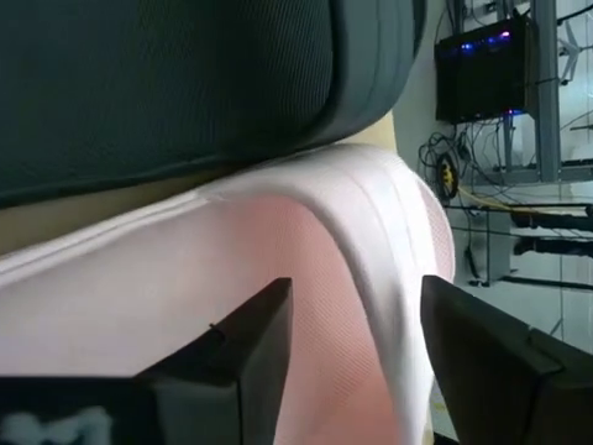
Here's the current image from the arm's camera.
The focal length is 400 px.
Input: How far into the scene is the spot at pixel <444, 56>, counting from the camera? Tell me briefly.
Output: Looking through the camera, the spot at pixel <444, 56> is about 2.32 m away.
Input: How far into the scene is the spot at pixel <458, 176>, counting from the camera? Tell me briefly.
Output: Looking through the camera, the spot at pixel <458, 176> is about 2.51 m away.
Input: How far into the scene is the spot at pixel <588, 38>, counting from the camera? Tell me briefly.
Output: Looking through the camera, the spot at pixel <588, 38> is about 2.36 m away.
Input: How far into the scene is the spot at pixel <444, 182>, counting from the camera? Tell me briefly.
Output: Looking through the camera, the spot at pixel <444, 182> is about 2.38 m away.
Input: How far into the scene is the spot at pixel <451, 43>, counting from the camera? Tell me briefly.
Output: Looking through the camera, the spot at pixel <451, 43> is about 2.28 m away.
